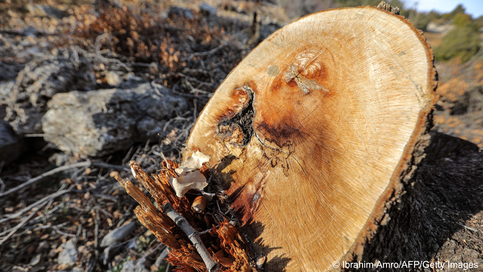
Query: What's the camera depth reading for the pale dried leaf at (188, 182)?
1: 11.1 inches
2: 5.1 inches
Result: 1
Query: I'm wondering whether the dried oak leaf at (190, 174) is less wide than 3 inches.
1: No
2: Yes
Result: 2
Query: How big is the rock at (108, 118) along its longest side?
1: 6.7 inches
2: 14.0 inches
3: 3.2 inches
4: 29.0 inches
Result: 2
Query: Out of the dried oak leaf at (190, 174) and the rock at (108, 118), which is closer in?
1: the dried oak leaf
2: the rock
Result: 1
